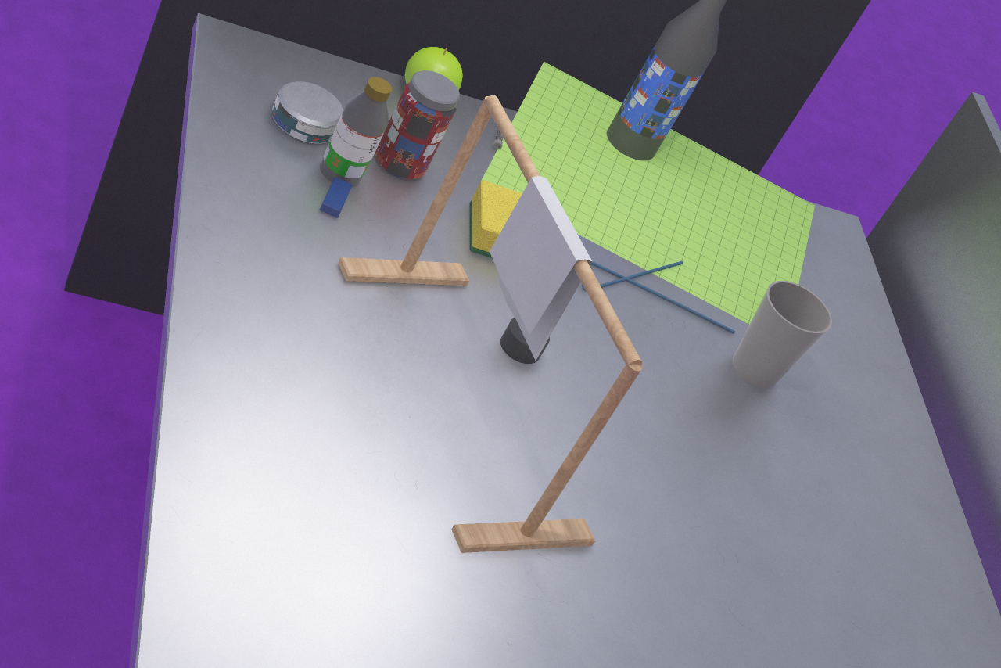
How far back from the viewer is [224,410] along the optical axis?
5.713 feet

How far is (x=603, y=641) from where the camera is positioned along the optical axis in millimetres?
1726

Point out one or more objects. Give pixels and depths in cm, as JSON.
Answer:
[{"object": "block", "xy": [335, 197], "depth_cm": 204.6}, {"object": "jar", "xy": [417, 124], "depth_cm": 208.9}]

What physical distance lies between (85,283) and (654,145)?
1106 millimetres

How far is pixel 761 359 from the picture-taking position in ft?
6.925

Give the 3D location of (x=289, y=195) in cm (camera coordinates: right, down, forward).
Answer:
(-24.8, -16.4, 203.4)

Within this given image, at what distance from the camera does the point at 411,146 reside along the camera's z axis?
6.922 feet

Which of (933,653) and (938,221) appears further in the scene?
(938,221)

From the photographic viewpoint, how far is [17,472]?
266.0 centimetres

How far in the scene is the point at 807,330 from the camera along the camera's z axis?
6.778 feet

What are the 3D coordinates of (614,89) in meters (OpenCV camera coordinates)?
(0.183, -0.393, 2.778)

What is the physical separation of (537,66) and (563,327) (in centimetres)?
78.9

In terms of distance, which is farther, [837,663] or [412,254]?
[412,254]

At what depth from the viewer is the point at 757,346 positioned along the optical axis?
210.7cm

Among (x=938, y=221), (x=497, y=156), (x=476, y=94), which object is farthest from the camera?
(x=476, y=94)

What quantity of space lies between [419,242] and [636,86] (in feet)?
1.750

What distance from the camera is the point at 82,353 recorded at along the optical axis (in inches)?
113.88

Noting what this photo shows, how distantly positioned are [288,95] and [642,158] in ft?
1.792
